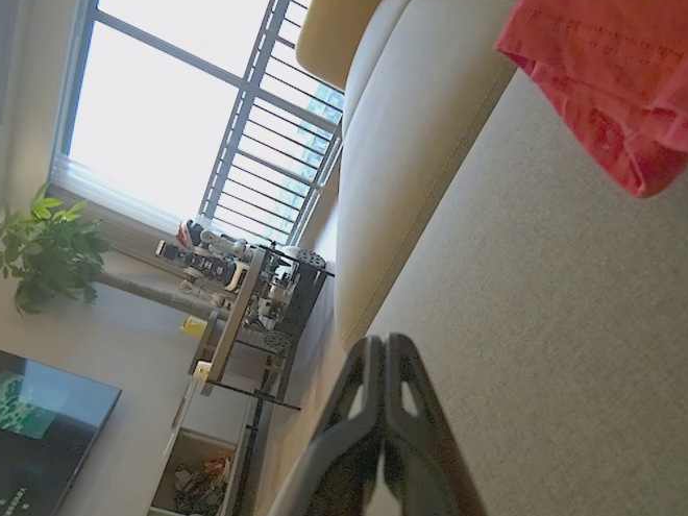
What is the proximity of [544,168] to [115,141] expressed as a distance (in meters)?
4.569

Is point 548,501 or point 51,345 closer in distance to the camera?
point 548,501

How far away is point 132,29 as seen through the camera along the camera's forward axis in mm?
3928

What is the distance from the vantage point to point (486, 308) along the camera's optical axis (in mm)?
283

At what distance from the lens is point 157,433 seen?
3036mm

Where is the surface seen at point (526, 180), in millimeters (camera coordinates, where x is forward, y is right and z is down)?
(300, 107, -45)

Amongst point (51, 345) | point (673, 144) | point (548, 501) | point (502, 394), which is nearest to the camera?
point (673, 144)

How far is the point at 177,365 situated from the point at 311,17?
2.329 metres

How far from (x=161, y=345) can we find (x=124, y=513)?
1283mm

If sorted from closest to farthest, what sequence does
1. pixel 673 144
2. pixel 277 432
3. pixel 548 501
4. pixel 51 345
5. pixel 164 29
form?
pixel 673 144, pixel 548 501, pixel 277 432, pixel 51 345, pixel 164 29

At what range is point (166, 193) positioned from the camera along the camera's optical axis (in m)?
4.526

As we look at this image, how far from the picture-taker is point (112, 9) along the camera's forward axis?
3.880 m

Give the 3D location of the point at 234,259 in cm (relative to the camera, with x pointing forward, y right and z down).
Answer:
(327.5, -68.3, 1.3)

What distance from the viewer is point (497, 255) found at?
0.295m

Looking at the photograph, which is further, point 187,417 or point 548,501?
point 187,417

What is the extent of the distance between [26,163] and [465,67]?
13.875 ft

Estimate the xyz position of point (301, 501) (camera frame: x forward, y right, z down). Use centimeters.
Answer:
(7.0, -0.6, 3.4)

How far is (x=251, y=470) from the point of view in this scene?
294.8cm

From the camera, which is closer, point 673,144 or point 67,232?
point 673,144

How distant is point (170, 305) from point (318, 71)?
198.7cm

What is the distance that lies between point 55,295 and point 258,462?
1875 millimetres

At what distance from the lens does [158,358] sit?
11.574 feet

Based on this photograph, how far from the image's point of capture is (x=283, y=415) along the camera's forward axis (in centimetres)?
275.8
